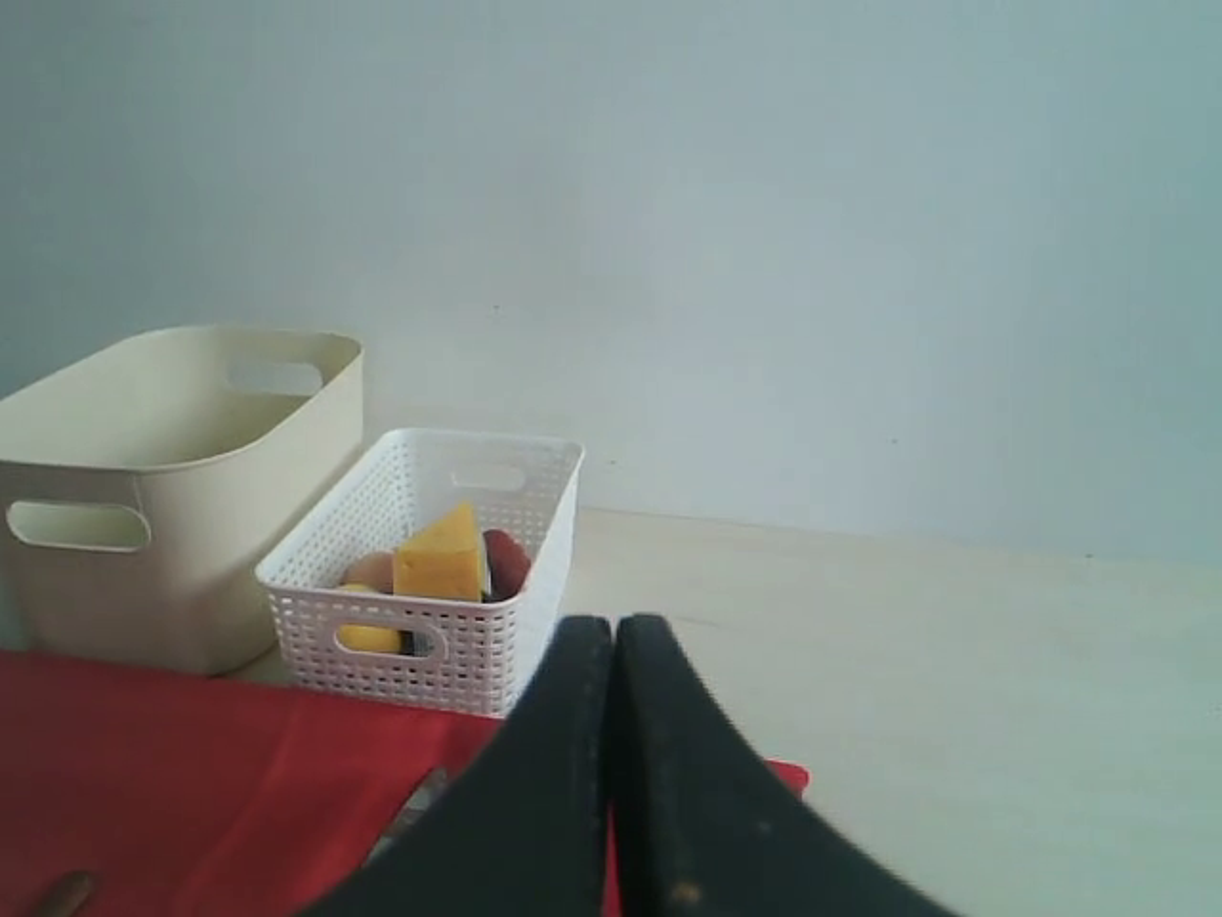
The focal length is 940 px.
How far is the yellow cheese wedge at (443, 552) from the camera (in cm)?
52.5
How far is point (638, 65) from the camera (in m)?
0.61
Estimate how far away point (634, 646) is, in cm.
10.4
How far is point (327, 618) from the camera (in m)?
0.49
